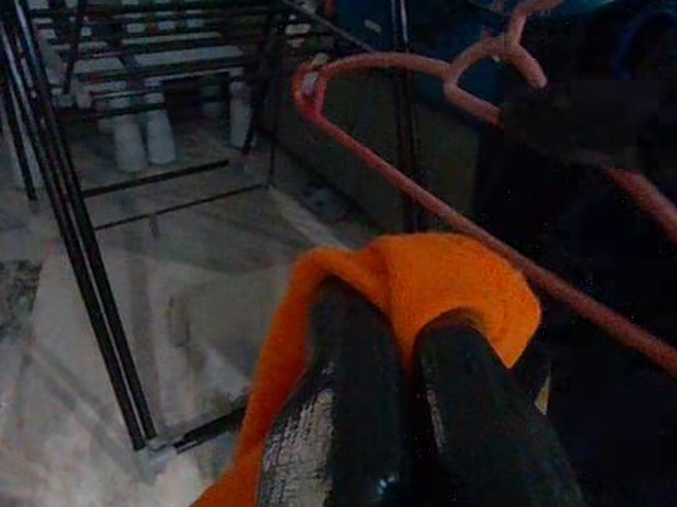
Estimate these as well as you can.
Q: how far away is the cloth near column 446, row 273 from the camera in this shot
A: ~8.4 cm.
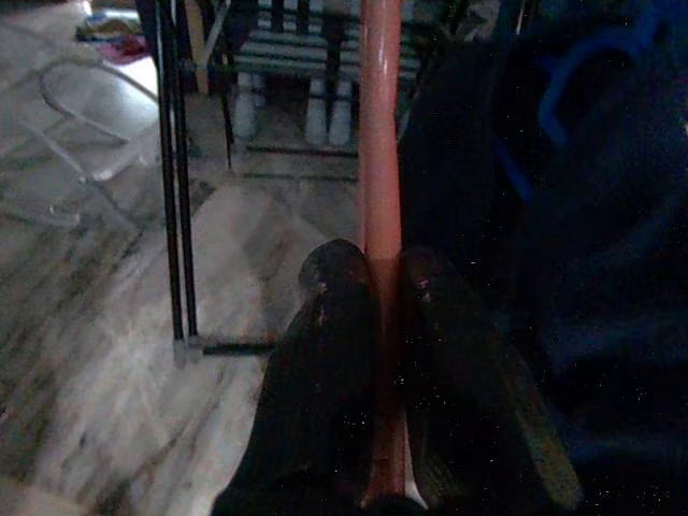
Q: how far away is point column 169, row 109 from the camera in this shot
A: ~65.3 cm.
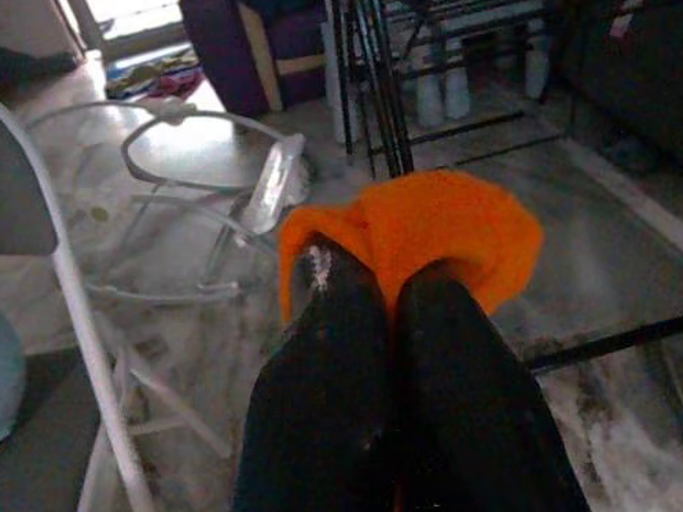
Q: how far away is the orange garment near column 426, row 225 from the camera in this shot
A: ~8.7 cm.
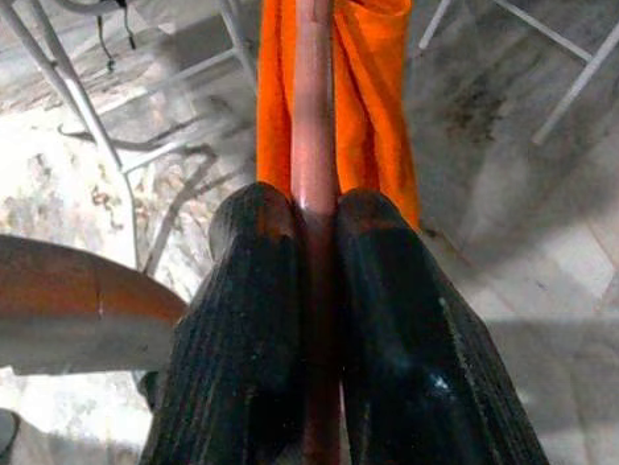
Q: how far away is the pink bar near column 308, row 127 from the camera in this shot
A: ~9.9 cm.
